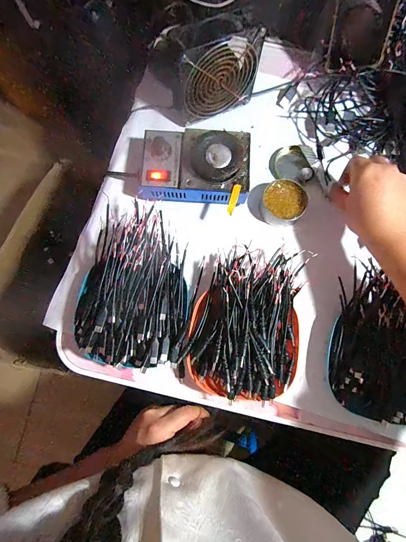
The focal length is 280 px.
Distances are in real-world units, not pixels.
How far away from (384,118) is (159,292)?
43.2 centimetres

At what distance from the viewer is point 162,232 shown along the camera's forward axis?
359 millimetres

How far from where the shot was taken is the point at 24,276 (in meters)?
0.679

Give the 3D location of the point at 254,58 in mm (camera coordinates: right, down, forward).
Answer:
(70, -288, 384)

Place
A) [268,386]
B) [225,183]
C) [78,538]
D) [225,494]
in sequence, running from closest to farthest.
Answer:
[78,538] → [225,494] → [268,386] → [225,183]

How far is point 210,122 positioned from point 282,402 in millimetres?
421

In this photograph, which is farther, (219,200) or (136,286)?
(219,200)

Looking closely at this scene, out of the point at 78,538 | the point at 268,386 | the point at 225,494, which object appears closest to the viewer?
the point at 78,538

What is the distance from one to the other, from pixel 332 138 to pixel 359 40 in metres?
0.136

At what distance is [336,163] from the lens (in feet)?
1.403

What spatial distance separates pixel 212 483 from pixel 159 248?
0.262m

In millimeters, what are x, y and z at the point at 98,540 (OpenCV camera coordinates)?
(-79, 202, 204)

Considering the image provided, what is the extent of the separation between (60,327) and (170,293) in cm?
16.1

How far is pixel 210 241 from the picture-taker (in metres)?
0.406

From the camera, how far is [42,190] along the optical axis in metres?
0.661

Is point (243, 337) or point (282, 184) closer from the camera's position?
point (243, 337)

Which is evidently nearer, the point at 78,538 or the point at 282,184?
the point at 78,538

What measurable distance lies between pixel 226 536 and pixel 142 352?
18.8 cm

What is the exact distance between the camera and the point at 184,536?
22.0cm

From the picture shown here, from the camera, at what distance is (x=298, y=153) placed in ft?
1.416

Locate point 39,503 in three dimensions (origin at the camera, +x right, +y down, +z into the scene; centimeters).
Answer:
(-13.8, 19.6, 23.0)

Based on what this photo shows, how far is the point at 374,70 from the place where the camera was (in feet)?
1.390

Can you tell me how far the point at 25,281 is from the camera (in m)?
0.687
